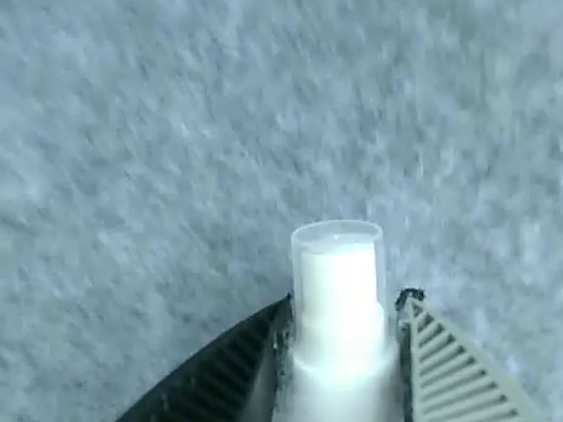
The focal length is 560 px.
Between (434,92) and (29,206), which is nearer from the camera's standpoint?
(434,92)

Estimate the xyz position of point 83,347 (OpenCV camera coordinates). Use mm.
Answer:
(-52, 36, 150)

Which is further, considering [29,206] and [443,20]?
[29,206]

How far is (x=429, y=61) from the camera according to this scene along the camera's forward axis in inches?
4.67

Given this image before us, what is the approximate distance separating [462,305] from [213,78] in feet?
0.255

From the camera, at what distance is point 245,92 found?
127mm

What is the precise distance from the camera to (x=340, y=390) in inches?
4.36

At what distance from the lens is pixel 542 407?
131mm

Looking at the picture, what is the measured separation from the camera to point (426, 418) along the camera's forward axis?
0.089 meters

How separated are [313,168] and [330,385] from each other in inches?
1.90

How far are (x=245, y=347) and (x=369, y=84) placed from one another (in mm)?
62

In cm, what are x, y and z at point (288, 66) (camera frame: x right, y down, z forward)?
(0.2, -3.2, 12.4)

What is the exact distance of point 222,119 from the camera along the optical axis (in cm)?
12.9

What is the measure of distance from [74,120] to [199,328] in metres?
0.058

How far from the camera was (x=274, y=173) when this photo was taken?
0.130m

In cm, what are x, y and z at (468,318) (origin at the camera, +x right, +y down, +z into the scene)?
(4.4, 2.6, 13.0)

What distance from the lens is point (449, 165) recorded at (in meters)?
0.123

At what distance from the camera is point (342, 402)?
0.364 ft

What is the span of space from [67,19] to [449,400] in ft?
0.371

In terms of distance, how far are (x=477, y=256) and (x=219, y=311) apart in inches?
2.53

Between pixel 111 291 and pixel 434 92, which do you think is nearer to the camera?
pixel 434 92
